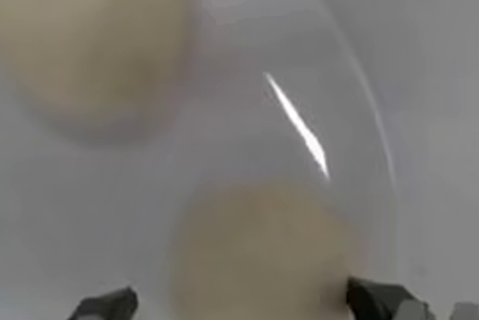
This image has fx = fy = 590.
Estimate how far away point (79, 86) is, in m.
0.237
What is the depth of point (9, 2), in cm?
22.7
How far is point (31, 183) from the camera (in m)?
0.232
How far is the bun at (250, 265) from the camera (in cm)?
27.0
